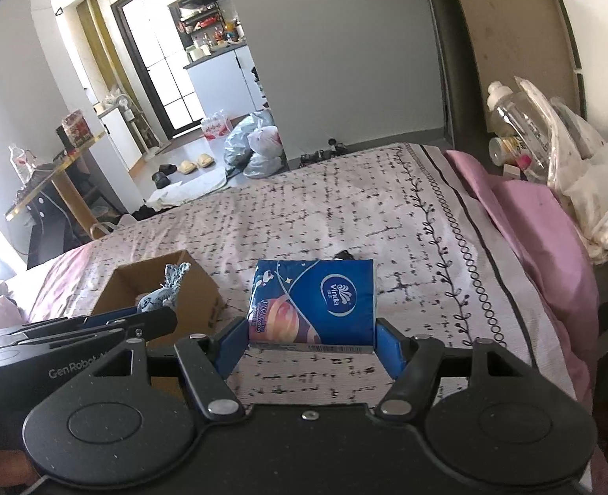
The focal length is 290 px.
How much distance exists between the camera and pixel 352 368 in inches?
11.16

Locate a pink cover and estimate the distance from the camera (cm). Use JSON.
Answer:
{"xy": [539, 236], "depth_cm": 30.9}

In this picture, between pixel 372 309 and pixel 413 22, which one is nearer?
pixel 372 309

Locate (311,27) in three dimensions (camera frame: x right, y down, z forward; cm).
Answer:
(3.0, -102.9, 109.2)

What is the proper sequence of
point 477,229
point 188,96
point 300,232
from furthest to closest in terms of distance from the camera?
1. point 188,96
2. point 300,232
3. point 477,229

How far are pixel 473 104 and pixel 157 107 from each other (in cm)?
331.8

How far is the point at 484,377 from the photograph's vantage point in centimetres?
6.0

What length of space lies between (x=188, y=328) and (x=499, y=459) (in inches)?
12.58

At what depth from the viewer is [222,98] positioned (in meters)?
2.378

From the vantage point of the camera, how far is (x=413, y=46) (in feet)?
3.730

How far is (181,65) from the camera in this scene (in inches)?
98.55

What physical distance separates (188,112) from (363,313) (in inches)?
135.65

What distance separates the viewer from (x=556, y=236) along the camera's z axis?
11.38 inches

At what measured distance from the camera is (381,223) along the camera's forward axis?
0.417 metres

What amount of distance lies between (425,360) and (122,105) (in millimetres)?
3414

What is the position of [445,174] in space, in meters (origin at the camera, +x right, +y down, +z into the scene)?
(0.249, -0.130, 0.464)

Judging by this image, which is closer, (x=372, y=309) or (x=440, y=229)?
(x=372, y=309)

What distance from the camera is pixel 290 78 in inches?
50.08
